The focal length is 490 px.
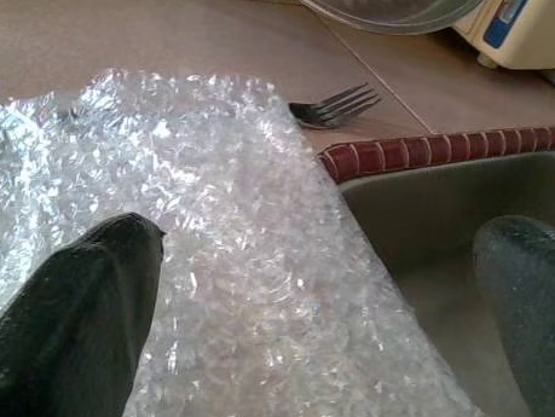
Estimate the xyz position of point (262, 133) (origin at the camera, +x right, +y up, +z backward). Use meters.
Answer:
(-0.006, 0.032, -0.207)

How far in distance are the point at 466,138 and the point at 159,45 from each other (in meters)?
0.21

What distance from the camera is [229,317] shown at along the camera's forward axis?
145 mm

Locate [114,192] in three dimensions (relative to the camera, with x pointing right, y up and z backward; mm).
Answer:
(-56, 5, -171)

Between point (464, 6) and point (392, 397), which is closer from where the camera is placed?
point (392, 397)

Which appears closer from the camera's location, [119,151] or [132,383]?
[132,383]

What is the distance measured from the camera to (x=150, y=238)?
0.10 m

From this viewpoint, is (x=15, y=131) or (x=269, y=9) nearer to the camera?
(x=15, y=131)

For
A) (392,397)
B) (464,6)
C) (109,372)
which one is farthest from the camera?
(464,6)

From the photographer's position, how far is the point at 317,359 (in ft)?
0.46

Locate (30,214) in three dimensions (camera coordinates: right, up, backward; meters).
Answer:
(-0.078, -0.002, -0.158)

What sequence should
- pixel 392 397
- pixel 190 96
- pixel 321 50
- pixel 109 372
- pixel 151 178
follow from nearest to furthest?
1. pixel 109 372
2. pixel 392 397
3. pixel 151 178
4. pixel 190 96
5. pixel 321 50

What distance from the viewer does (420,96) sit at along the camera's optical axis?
0.35m

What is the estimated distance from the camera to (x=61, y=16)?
310mm

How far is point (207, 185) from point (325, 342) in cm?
7.3

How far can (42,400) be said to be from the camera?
0.06m

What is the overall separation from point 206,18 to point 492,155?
0.740 feet

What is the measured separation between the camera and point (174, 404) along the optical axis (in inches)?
4.87

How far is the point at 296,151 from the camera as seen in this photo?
20.4cm

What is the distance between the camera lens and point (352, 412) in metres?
0.13

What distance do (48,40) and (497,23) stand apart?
1.055ft

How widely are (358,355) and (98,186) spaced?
10.4 centimetres

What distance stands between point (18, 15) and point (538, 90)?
40.1cm
